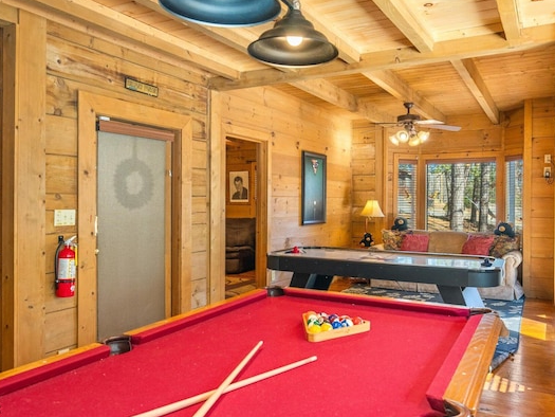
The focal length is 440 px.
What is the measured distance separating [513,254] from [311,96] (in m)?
3.29

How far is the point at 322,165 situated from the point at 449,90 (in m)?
2.06

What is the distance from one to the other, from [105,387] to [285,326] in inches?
34.3

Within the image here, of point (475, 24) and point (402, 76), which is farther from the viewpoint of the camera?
point (402, 76)

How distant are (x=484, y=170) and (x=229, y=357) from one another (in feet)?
21.0

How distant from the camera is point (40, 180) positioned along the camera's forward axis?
2838 mm

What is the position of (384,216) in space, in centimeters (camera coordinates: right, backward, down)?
(170, -696, 13)

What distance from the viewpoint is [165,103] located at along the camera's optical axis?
12.5 feet

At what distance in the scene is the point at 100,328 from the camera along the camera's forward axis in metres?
3.34

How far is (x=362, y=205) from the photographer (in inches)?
298

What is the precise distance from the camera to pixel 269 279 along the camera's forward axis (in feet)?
17.9

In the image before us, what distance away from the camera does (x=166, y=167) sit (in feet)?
12.8

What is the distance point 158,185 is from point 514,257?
4.40 meters

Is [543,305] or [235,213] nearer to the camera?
[543,305]

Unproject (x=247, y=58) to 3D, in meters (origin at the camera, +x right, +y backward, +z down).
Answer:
(-0.26, -3.89, -1.32)

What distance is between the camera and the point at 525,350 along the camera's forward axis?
3.68 m

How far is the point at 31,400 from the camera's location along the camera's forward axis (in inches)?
49.6

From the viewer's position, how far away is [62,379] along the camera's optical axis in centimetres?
140

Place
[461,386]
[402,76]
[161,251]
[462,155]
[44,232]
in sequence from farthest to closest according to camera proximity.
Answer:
[462,155], [402,76], [161,251], [44,232], [461,386]

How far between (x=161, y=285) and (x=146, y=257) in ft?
1.03

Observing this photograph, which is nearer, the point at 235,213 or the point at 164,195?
the point at 164,195

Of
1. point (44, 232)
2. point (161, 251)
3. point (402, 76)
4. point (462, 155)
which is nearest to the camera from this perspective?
point (44, 232)

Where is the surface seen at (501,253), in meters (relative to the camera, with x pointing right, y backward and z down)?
(2.91, -5.64, 0.58)
